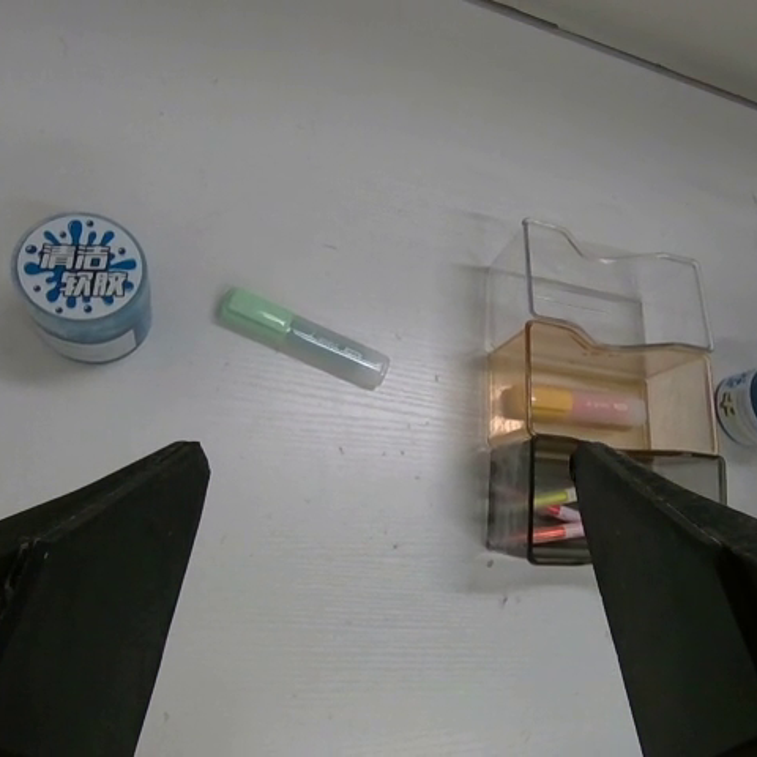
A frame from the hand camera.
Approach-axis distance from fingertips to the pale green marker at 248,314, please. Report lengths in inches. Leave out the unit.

8.0

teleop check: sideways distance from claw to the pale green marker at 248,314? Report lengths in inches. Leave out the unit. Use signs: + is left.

3.9

